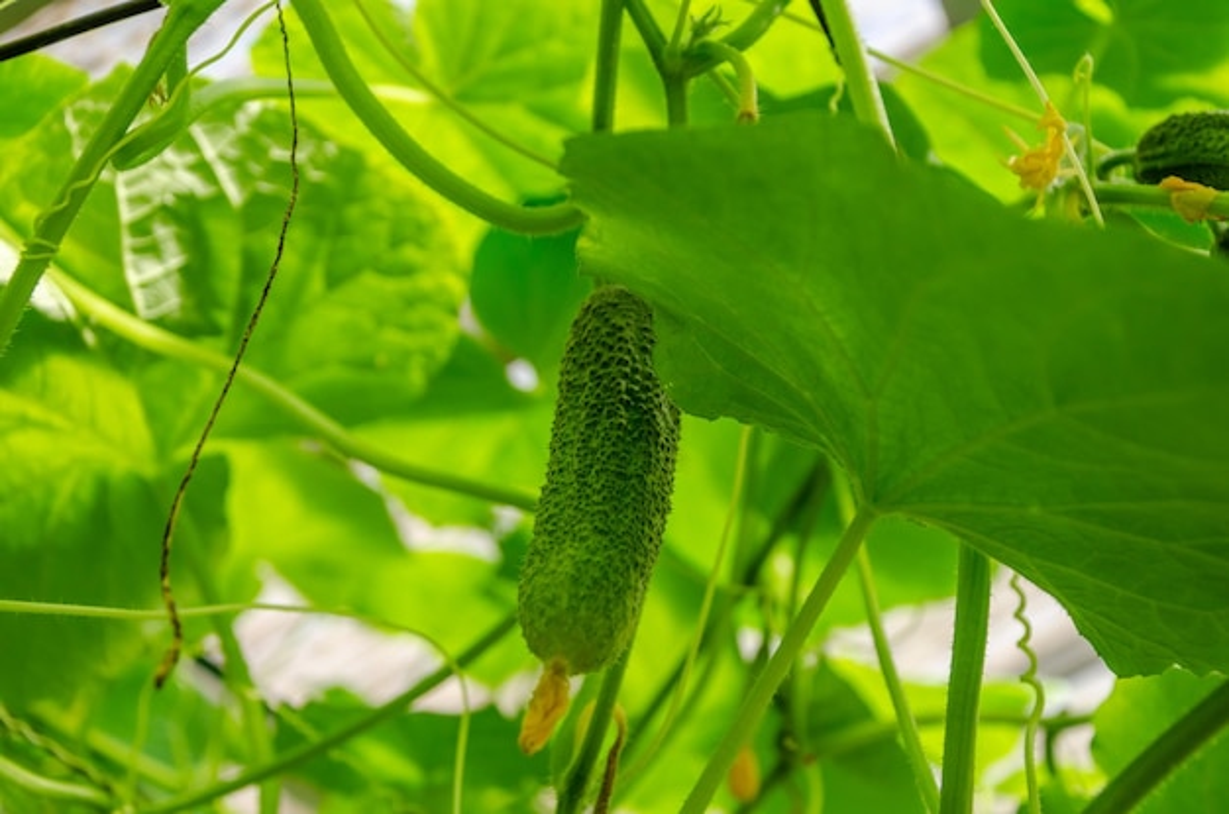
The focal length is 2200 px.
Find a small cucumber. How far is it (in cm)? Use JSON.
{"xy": [601, 491], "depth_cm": 54.0}
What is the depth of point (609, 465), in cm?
54.3
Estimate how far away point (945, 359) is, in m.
0.499
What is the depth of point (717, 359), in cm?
56.1
